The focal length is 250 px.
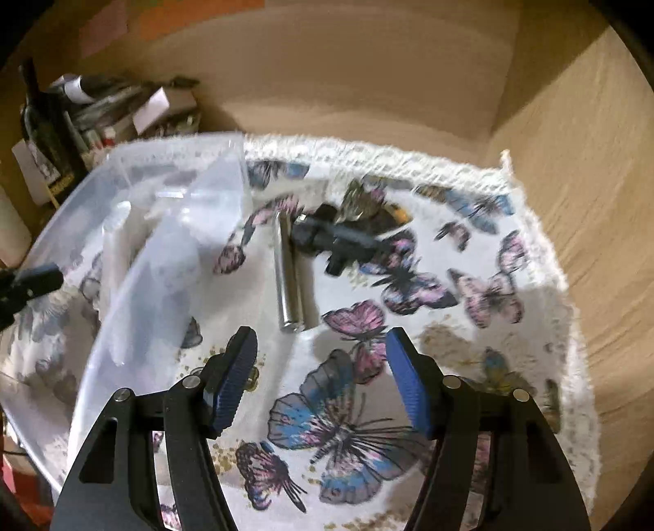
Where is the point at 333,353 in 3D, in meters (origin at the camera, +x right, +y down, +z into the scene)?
(0.008, 0.051, 0.151)

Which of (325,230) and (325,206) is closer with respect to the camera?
(325,230)

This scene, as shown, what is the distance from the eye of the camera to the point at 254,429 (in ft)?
0.40

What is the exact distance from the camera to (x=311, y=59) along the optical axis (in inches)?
9.16

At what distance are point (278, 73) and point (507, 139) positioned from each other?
0.990 ft

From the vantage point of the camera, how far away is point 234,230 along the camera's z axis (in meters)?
0.21

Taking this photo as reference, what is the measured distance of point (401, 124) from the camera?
287mm

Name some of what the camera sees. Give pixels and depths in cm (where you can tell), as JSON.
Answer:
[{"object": "silver cylinder", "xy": [288, 274], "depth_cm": 17.3}, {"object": "bin", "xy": [135, 286]}]

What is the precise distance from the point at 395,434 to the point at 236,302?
134 millimetres

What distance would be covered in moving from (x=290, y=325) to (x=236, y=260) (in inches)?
2.79

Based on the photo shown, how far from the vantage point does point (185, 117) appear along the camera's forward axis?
0.874 ft

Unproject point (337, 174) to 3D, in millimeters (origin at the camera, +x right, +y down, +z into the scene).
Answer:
(17, -102, 253)

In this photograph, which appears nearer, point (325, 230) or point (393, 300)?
point (393, 300)

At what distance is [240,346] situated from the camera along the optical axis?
0.304 ft

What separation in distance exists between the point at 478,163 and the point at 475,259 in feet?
0.66

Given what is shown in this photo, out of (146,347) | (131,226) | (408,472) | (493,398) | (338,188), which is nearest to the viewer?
(493,398)

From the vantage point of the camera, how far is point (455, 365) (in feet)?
0.47

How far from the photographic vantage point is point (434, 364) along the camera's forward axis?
8.1 centimetres
